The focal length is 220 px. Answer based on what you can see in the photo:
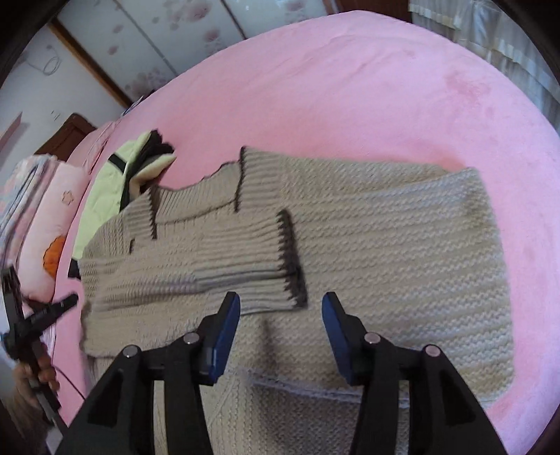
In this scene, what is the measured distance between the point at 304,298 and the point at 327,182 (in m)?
0.094

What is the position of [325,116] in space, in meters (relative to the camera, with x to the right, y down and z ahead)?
(0.052, -0.146, 0.218)

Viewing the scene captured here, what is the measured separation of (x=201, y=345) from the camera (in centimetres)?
7.4

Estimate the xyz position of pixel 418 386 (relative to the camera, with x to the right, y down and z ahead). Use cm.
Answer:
(5.0, 5.3, 5.2)

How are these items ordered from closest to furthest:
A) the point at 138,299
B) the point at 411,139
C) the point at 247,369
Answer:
the point at 247,369 < the point at 411,139 < the point at 138,299

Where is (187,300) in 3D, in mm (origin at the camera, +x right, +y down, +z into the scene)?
(-84, 54, 176)

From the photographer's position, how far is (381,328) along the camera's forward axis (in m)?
0.114

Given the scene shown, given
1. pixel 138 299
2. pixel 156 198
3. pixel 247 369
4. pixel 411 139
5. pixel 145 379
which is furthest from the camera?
pixel 156 198

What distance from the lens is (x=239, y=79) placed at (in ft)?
1.276

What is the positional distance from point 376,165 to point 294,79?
10.06 inches

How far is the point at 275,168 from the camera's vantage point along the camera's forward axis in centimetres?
18.8

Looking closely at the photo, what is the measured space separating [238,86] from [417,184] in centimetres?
41.8

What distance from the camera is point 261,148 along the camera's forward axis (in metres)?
0.232

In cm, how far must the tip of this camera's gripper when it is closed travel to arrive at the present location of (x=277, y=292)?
1.5

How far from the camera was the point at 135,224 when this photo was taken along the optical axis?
222 millimetres

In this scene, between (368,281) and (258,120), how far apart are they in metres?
0.254

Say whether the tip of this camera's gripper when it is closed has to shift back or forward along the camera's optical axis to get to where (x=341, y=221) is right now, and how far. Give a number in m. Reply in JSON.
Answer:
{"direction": "forward", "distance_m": 0.023}

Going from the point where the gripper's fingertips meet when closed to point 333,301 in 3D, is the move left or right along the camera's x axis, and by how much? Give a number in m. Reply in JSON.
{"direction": "right", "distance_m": 0.025}

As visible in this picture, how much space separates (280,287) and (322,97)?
24.9 centimetres

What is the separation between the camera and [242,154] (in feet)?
0.666

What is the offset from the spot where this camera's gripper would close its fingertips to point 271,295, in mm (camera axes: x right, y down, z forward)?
(-8, 1, 16)

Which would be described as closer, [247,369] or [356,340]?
[356,340]

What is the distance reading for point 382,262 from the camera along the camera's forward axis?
0.428ft

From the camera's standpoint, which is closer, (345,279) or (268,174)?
(345,279)

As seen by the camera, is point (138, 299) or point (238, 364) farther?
point (138, 299)

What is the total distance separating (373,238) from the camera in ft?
0.455

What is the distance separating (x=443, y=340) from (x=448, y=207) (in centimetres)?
9.4
